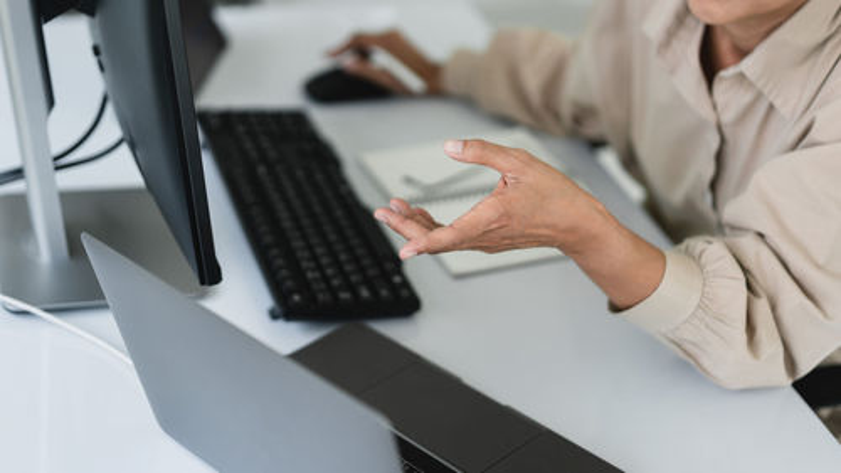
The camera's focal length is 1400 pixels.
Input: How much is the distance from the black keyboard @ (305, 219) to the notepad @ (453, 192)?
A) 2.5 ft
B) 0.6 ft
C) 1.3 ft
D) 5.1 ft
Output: B)
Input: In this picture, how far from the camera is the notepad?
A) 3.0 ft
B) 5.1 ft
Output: B)
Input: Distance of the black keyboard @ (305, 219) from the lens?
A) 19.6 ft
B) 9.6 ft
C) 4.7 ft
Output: C)
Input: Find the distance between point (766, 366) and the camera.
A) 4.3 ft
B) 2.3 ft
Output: A)
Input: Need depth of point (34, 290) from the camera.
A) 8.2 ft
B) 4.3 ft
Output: B)
